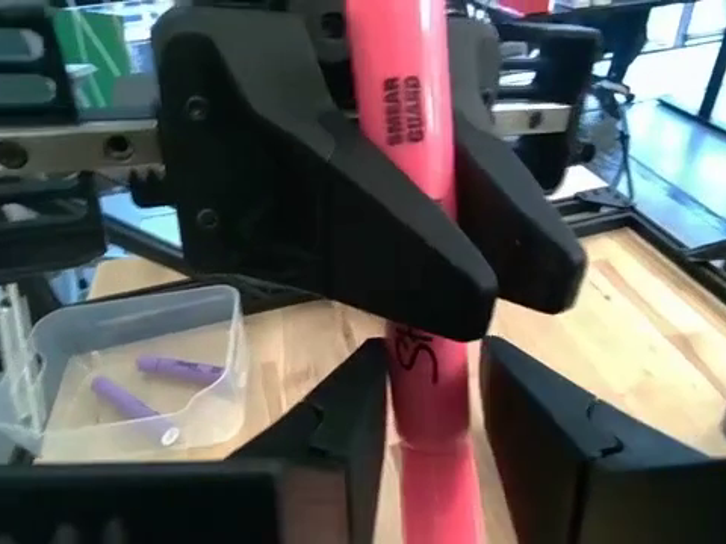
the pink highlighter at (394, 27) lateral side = left
